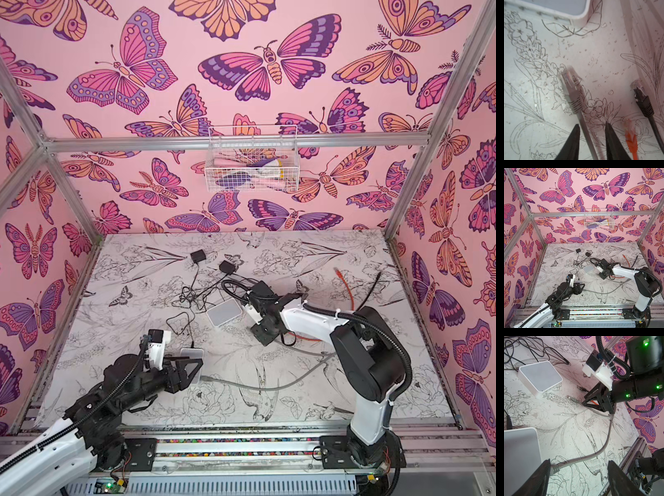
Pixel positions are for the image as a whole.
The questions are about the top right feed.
<question>what correction lines the end effector up with the orange plug near (x=630, y=133)? horizontal and vertical
A rough figure will do.</question>
<answer>Just 5 cm right and 2 cm down.</answer>
<question>Verify: TCP axis passes within 3 cm of the black plug near (x=641, y=94). (yes/no)</question>
<answer>no</answer>
<question>How far from the tips of my gripper is the grey plug near (x=570, y=88)? A rough figure will do.</question>
<answer>Looks like 5 cm.</answer>
